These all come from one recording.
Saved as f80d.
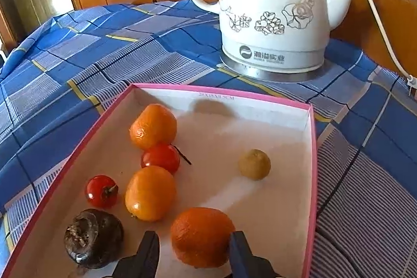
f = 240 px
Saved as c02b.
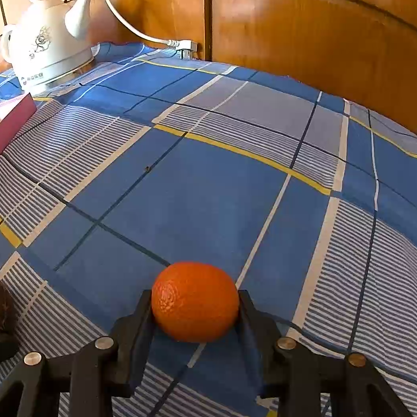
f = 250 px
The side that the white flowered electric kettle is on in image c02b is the left.
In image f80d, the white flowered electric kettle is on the right.
